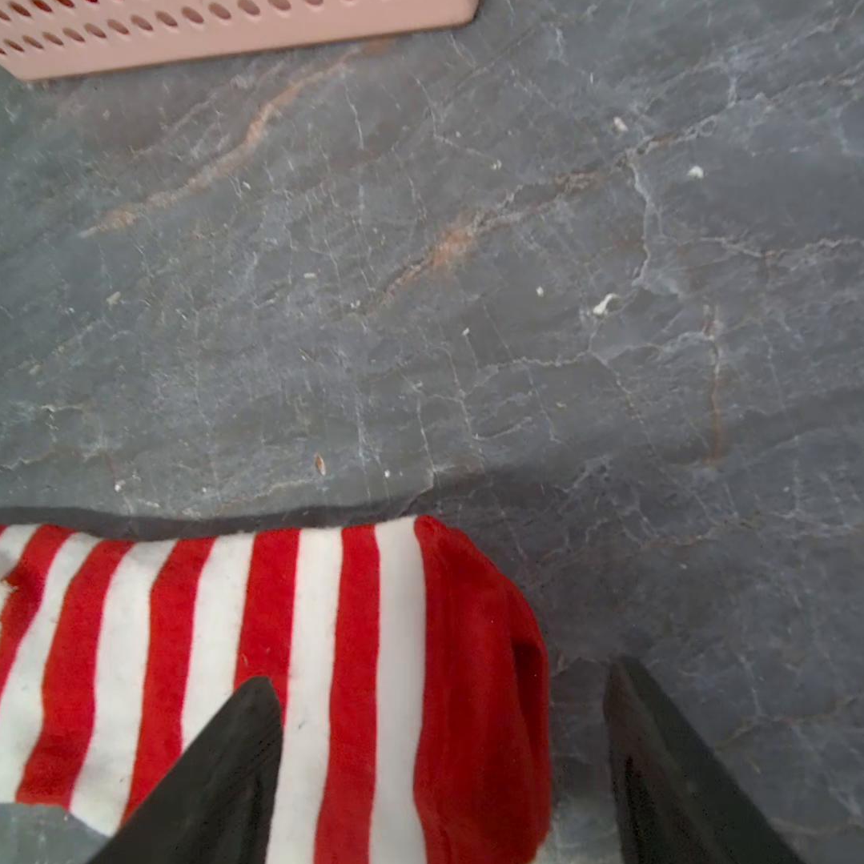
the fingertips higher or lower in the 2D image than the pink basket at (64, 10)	lower
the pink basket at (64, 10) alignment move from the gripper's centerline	left: 16.9 cm, up: 13.1 cm
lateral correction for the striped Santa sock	left
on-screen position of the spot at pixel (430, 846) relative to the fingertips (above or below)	below
